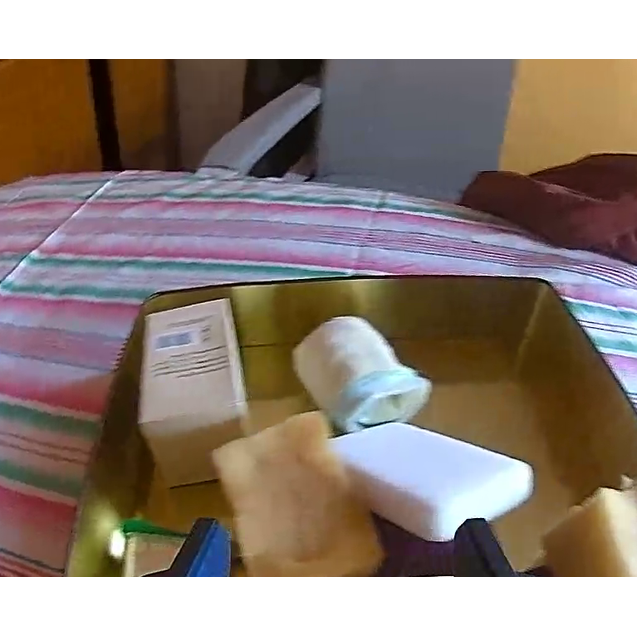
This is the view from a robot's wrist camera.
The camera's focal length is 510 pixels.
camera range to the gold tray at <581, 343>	28.4cm
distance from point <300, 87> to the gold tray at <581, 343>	87.8cm
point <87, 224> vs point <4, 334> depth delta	14.1cm
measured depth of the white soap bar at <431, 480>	19.2cm
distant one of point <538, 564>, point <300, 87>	point <300, 87>
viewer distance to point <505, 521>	24.4cm
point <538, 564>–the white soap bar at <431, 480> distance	9.4cm
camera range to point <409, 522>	18.2cm
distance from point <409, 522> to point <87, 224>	47.0cm
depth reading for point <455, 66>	89.8cm
